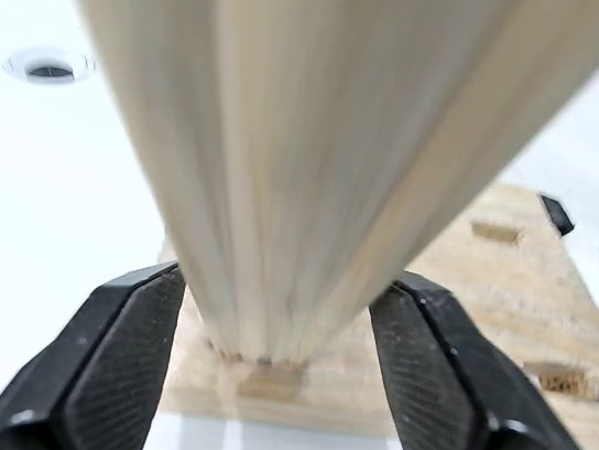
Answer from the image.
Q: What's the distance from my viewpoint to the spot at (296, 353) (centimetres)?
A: 11.1 cm
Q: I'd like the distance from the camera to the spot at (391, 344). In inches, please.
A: 2.9 in
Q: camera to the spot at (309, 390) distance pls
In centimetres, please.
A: 11.8 cm
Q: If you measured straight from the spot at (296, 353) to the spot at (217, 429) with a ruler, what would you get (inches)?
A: 1.5 in
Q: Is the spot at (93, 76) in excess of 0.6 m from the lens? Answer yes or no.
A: no
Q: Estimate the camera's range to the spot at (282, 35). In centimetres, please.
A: 3.7 cm
